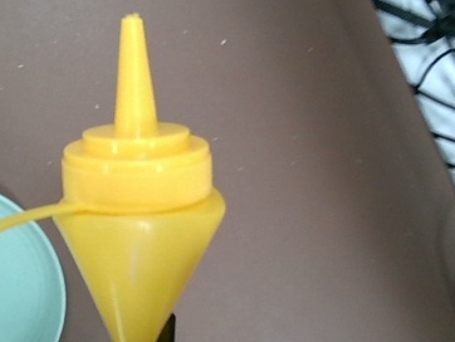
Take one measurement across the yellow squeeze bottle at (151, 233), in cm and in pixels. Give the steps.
Physical size ~ 3.8 cm
Endpoints: (74, 257), (222, 213)
Apparent size = sqrt((222 - 74)**2 + (257 - 213)**2) = 154 px
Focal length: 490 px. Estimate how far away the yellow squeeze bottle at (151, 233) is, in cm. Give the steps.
Distance = focal length * physical size / apparent size = 490 * 3.8 / 154 = 12.1 cm
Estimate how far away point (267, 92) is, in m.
0.45
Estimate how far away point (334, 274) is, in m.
0.48
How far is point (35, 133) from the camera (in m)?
0.40
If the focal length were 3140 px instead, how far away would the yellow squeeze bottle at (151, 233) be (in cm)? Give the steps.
Distance = focal length * physical size / apparent size = 3140 * 3.8 / 154 = 77.5 cm
